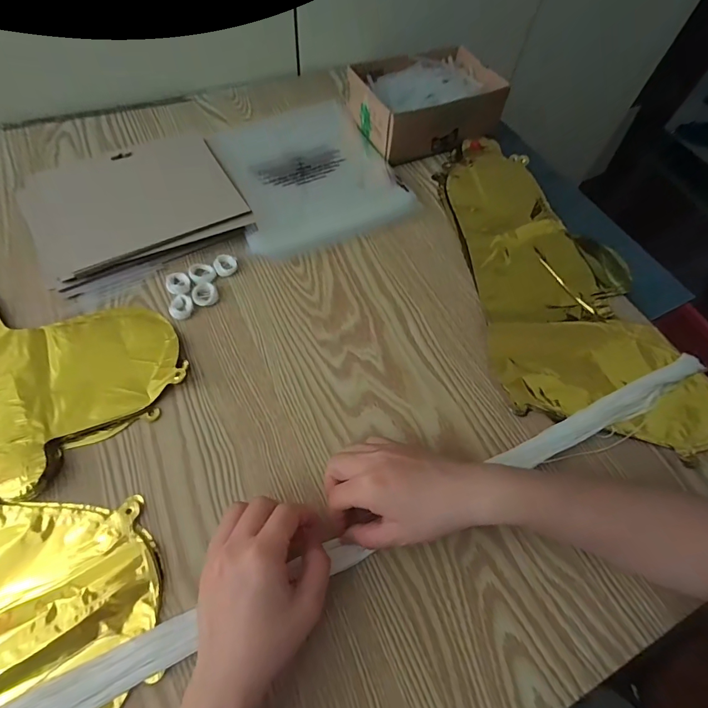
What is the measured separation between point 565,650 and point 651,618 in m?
0.08

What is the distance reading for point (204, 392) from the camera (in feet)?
1.21

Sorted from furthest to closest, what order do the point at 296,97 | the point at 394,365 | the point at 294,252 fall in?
the point at 296,97
the point at 294,252
the point at 394,365

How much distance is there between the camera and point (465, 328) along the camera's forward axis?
1.376 feet

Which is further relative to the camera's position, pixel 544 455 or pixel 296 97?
pixel 296 97

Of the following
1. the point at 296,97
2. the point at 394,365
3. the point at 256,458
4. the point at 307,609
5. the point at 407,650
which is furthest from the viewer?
the point at 296,97

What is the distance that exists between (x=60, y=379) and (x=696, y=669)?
950mm

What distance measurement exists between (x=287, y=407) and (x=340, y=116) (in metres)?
0.44

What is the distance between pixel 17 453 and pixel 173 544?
148 mm

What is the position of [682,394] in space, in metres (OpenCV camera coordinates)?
(0.320, 0.039, 0.385)

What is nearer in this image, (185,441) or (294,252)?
(185,441)

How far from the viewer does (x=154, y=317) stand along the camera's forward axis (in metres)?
0.40

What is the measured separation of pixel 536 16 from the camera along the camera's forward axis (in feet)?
2.47

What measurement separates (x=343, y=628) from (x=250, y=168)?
0.50 meters

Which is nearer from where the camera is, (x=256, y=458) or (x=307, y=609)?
(x=307, y=609)

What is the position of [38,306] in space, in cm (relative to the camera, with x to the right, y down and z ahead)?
(-31.8, -4.7, 39.9)

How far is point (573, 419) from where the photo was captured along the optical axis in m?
0.36

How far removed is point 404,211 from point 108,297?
35.3 cm

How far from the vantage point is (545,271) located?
465 mm

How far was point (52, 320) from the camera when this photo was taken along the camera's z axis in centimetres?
39.6

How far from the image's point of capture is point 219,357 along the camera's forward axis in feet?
1.27

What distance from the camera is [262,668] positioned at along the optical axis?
0.22 meters

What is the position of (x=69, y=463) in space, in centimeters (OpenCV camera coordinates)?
(-23.6, 9.1, 32.9)
